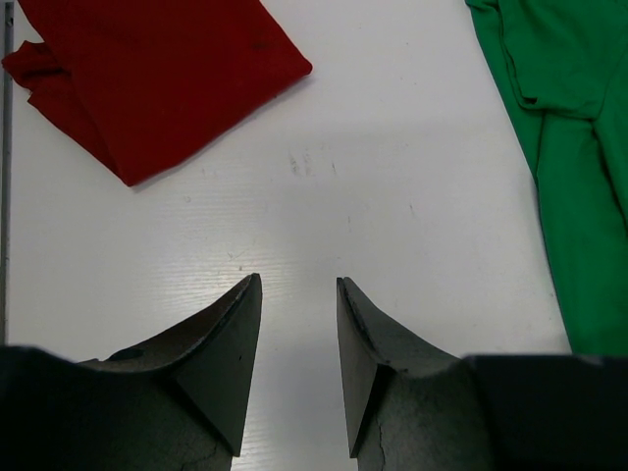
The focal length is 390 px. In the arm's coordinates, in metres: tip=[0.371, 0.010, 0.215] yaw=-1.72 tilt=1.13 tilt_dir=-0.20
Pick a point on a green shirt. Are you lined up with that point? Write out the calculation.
Green shirt: at (579, 147)
Where the gripper would land if lowered straight down: (286, 311)
Gap right in the picture ≈ 0.295 m
Gap up in the picture ≈ 0.168 m
Picture right, in the arm's axes = (cos(yaw), sin(yaw)) = (cos(-1.72), sin(-1.72)) = (-0.149, -0.989)
Picture up, in the arm's axes = (-sin(yaw), cos(yaw)) = (0.989, -0.149)
Move = gap right * picture right + gap up * picture up = 0.295 * (-0.149, -0.989) + 0.168 * (0.989, -0.149) = (0.122, -0.317) m
Goal = tip + move = (0.371, 0.010) + (0.122, -0.317) = (0.493, -0.307) m
Length of the move = sqrt(0.122^2 + (-0.317)^2) = 0.340 m
Lined up (within 0.02 m)? 0.340 >= 0.02, so no
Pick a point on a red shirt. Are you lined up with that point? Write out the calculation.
Red shirt: at (158, 69)
Where the gripper would land if lowered straight down: (286, 311)
Gap right in the picture ≈ -0.123 m
Gap up in the picture ≈ 0.215 m
Picture right, in the arm's axes = (cos(yaw), sin(yaw)) = (cos(-1.72), sin(-1.72)) = (-0.149, -0.989)
Picture up, in the arm's axes = (-sin(yaw), cos(yaw)) = (0.989, -0.149)
Move = gap right * picture right + gap up * picture up = -0.123 * (-0.149, -0.989) + 0.215 * (0.989, -0.149) = (0.231, 0.090) m
Goal = tip + move = (0.371, 0.010) + (0.231, 0.090) = (0.602, 0.100) m
Length of the move = sqrt(0.231^2 + 0.090^2) = 0.248 m
Lined up (within 0.02 m)? 0.248 >= 0.02, so no
